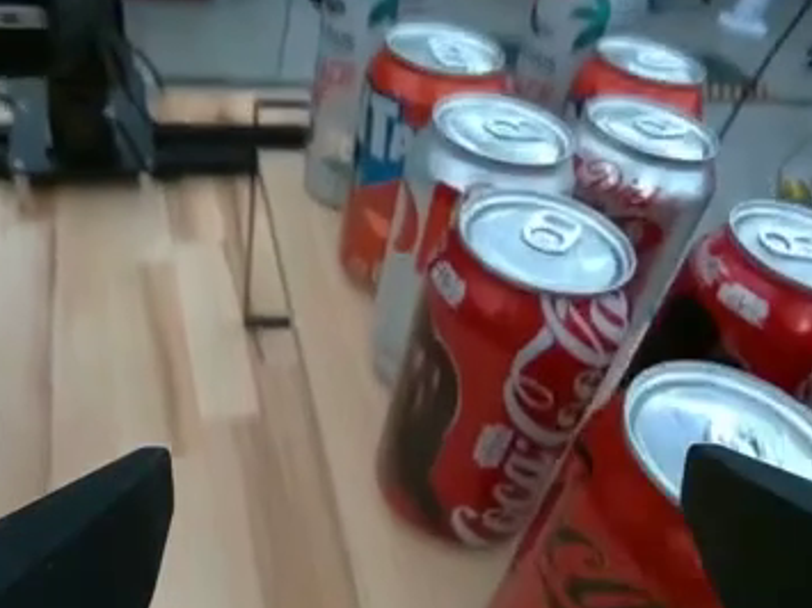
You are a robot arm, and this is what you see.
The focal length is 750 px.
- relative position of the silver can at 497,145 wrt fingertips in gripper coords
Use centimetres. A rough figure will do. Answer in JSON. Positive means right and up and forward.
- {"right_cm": 3, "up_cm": 3, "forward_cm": 18}
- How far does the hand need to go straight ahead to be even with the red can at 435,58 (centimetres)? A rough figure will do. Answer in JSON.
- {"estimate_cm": 25}
